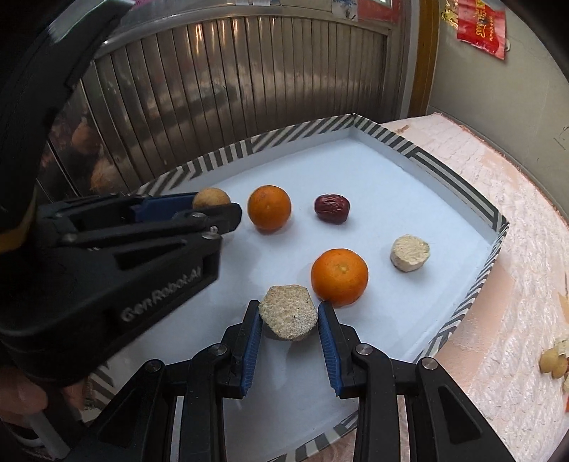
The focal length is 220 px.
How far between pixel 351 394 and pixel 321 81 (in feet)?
1.557

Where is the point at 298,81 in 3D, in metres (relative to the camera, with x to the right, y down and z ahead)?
(0.025, -0.280, 0.339)

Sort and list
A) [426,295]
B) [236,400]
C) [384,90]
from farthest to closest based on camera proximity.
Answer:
1. [384,90]
2. [426,295]
3. [236,400]

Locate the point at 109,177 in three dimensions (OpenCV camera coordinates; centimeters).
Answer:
(-25.7, -8.6, 24.2)

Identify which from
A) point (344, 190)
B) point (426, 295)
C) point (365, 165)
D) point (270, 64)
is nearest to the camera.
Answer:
point (426, 295)

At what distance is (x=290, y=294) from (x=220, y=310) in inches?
1.94

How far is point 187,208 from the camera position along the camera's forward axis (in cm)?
14.1

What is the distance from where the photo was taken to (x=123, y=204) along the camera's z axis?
0.106 m

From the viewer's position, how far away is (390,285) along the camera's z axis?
0.431ft

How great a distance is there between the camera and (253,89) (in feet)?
1.006

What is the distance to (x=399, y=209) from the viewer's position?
0.178 metres

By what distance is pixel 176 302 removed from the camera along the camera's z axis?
6.1 centimetres

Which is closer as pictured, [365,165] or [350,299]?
[350,299]

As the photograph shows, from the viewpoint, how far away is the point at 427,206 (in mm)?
180

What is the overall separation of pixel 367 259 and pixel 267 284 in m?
0.071

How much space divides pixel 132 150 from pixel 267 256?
26.7cm

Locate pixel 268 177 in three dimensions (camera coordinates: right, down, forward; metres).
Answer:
(-0.015, -0.052, 0.212)

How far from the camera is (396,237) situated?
0.158m

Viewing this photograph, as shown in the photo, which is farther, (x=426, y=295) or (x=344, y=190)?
(x=344, y=190)

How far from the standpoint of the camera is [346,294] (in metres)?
0.110

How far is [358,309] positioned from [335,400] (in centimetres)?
5.7

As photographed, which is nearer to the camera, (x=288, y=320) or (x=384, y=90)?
(x=288, y=320)

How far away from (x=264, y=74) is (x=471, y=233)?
0.364m
